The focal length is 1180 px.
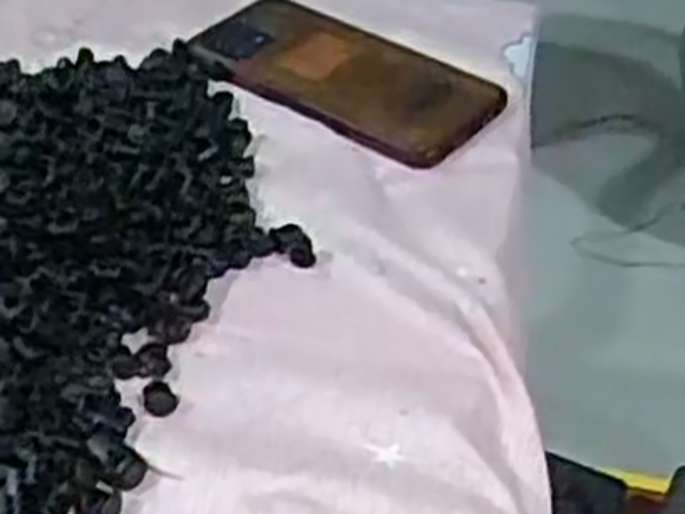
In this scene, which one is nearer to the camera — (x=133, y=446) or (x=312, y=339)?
(x=133, y=446)

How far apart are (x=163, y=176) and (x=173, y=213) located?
2.1cm

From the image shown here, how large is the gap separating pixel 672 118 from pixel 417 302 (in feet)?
3.334

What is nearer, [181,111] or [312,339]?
[312,339]

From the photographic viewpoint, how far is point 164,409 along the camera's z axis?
445 mm

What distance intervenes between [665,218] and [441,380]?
954 mm

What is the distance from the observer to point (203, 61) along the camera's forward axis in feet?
2.032

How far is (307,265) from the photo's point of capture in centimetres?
51.1

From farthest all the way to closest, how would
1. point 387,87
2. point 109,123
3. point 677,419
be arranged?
point 677,419
point 387,87
point 109,123

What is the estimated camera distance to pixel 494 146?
0.578 m

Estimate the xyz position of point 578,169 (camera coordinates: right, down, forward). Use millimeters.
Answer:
(280, -103, 1410)

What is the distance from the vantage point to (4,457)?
40.1 cm

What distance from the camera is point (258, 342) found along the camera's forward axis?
0.475 m

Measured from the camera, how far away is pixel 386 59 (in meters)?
0.632

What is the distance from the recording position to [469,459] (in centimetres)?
43.0

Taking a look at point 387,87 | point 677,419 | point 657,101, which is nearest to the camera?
point 387,87

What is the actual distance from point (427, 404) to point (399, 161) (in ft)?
0.535

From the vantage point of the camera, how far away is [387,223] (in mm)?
524

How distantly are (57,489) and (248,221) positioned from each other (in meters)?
0.163

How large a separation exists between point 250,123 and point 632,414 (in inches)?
28.85

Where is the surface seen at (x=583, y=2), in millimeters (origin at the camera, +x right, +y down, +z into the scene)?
(376, -397, 1851)

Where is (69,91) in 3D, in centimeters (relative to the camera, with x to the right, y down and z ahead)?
(-12.5, -7.6, 53.8)

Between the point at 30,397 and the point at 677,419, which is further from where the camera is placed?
the point at 677,419
